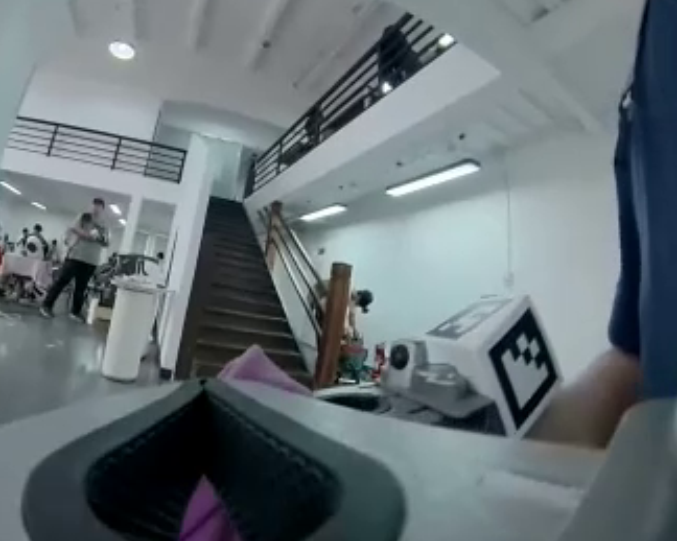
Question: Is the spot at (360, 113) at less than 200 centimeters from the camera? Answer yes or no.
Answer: No

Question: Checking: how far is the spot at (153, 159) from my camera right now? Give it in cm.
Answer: That's 525.6 centimeters.

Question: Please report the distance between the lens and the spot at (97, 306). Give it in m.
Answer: 2.383 meters from the camera.

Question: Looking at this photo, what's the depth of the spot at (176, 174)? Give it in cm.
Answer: 554.3 centimeters.

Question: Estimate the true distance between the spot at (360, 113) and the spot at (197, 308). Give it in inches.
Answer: The distance is about 102.2 inches.

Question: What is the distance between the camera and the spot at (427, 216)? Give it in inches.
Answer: About 160.7 inches.

